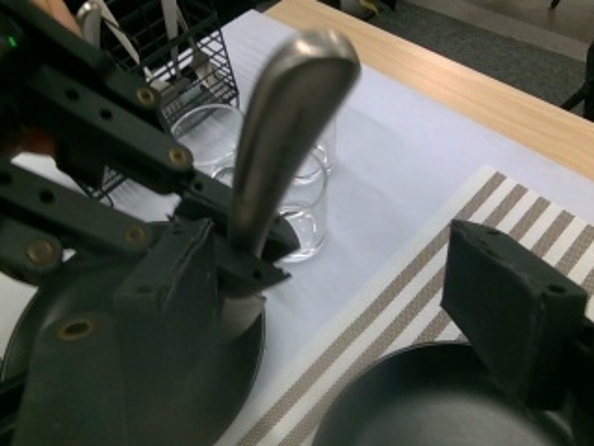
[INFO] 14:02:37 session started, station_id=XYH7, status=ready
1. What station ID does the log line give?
The station ID in the log line is XYH7.
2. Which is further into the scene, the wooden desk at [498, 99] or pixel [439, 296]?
wooden desk at [498, 99]
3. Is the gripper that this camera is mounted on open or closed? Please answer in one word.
Open
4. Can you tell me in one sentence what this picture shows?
A robot arm holds a metal utensil over a table set with dark round dishes, clear glasses, a striped cloth and a black wire rack.
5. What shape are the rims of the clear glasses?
The rims of the glasses are round.
